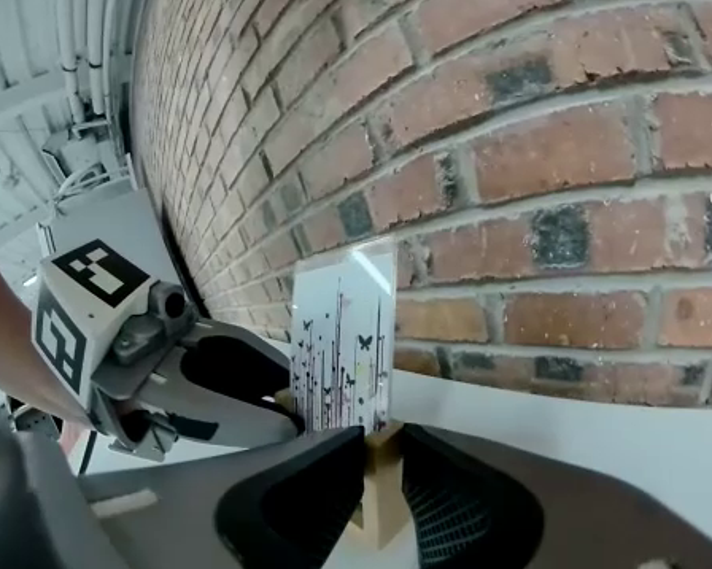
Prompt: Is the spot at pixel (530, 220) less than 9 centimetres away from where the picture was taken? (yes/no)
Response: no

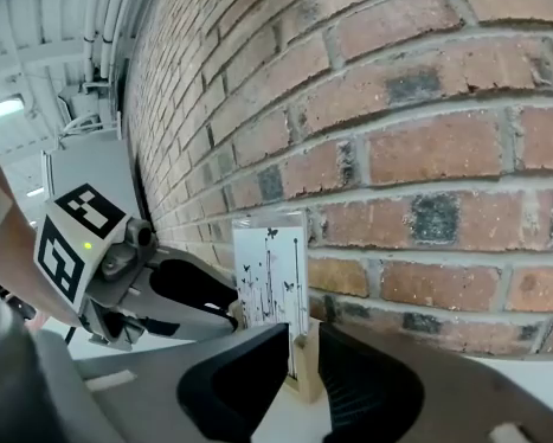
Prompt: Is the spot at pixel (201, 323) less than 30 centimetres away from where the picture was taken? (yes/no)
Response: yes

